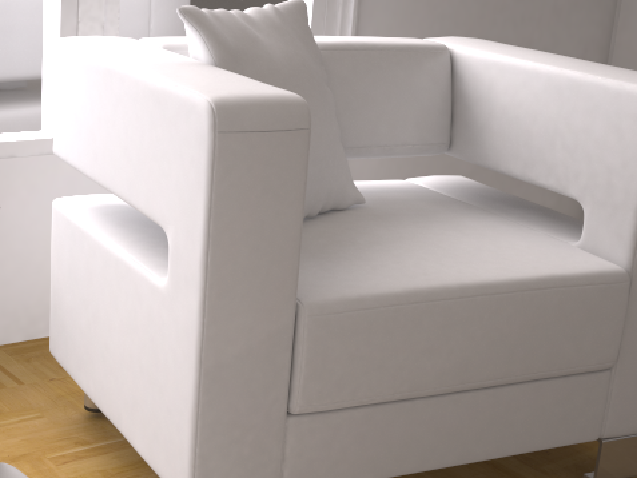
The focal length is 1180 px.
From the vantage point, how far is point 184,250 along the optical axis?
6.32ft

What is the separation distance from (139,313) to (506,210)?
38.6 inches

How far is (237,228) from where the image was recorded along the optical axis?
1.87m

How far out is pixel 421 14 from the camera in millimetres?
3640

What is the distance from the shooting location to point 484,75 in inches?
106

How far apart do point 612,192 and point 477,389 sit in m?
0.48

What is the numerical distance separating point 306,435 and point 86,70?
2.70 feet

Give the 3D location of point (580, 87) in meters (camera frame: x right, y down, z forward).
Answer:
(0.52, -0.30, 2.44)

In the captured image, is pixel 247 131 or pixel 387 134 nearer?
pixel 247 131

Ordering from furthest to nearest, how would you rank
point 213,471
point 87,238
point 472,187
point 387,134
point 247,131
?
point 472,187
point 387,134
point 87,238
point 213,471
point 247,131

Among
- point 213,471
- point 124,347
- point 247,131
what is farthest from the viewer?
point 124,347

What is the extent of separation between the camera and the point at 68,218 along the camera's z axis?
2422 mm

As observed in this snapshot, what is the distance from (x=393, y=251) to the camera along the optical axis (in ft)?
7.51

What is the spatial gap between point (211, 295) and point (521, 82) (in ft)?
3.32

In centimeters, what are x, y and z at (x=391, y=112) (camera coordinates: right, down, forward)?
(16, -28, 270)

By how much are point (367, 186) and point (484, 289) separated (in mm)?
719

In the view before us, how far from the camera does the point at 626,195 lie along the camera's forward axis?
7.71ft

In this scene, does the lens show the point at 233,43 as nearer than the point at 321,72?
Yes

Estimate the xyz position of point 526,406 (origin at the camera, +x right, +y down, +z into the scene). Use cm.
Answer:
(40, 32, 232)

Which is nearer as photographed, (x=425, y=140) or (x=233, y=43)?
(x=233, y=43)

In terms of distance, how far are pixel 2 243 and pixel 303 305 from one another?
47.3 inches

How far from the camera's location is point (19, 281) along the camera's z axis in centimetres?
297

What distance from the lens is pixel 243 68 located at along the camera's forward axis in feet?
7.35
